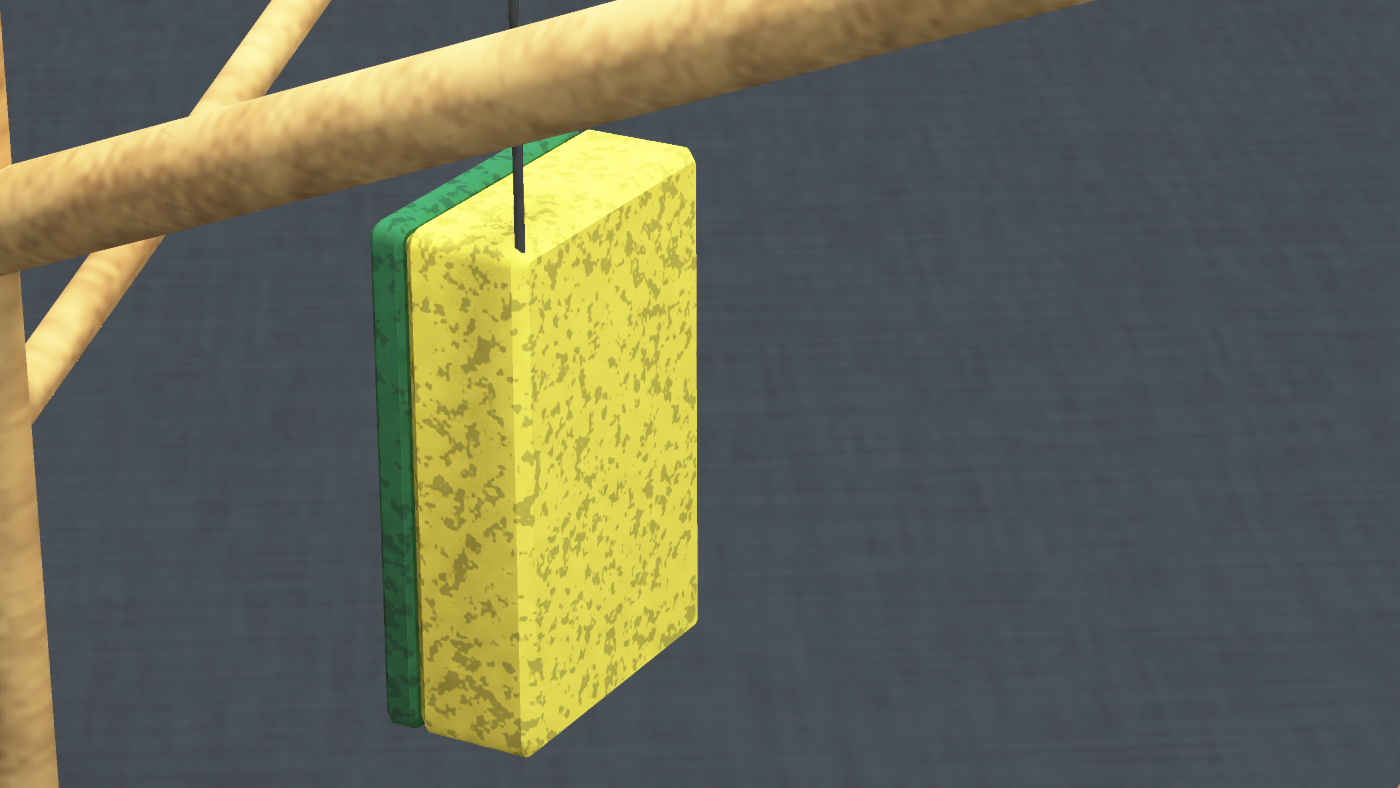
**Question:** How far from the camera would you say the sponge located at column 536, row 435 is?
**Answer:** Roughly 65.8 cm from the viewpoint.

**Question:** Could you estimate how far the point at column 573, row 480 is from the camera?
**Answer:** It's about 67.2 cm away.

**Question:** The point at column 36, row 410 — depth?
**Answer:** Estimated at 53.6 cm.

